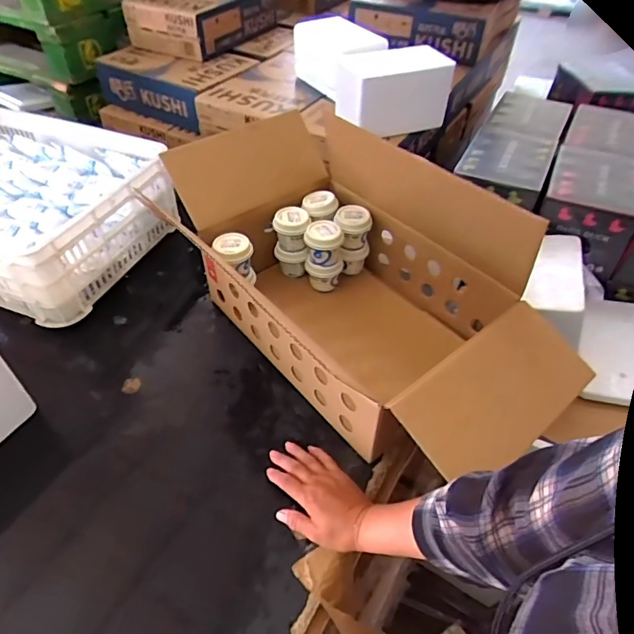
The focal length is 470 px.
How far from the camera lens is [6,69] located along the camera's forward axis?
142.1 cm

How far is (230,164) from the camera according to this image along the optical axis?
92.3cm

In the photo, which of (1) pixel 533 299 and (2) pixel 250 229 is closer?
(1) pixel 533 299

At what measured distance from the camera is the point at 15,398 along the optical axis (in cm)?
70.6

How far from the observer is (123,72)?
4.124ft

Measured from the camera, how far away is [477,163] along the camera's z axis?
1.058 meters

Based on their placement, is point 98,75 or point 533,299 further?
point 98,75

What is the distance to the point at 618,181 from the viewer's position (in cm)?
103.3

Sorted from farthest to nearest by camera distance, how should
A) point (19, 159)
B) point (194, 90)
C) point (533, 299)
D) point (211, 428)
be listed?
point (194, 90) → point (19, 159) → point (533, 299) → point (211, 428)

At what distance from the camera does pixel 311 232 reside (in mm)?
847

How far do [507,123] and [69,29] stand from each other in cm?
120.2

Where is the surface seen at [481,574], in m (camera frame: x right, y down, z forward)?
(0.164, 0.256, 0.468)

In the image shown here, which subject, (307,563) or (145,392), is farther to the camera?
(145,392)

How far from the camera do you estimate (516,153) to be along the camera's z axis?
1084 mm

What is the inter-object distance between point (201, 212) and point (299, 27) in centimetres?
55.2

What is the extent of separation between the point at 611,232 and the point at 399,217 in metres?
0.474

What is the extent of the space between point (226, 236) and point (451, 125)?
89.2 cm

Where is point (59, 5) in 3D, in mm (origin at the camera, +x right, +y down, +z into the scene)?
(-682, -828, 1248)

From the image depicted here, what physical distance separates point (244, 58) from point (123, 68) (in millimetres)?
336

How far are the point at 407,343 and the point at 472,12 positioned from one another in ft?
3.556

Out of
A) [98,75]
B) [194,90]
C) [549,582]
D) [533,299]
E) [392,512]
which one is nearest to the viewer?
[549,582]

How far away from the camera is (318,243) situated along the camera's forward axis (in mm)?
835

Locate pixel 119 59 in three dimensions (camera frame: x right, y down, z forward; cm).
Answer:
(-54.8, -71.3, 130.4)
